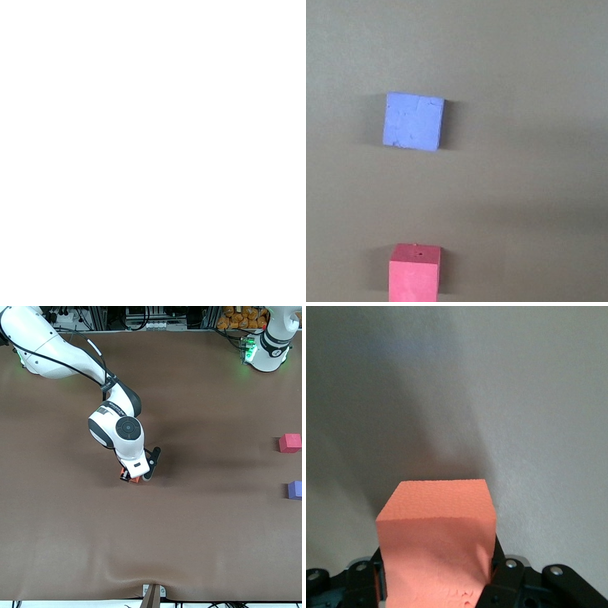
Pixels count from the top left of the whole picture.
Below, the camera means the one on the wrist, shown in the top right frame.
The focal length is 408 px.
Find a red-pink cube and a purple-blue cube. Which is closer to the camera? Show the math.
Red-pink cube: at (414, 275), depth ≈ 49.8 cm
Purple-blue cube: at (414, 122), depth ≈ 45.1 cm
Compare the depths: 45.1 < 49.8
Answer: purple-blue cube
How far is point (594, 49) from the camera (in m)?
0.475
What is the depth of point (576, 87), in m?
0.487
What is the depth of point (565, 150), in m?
0.507
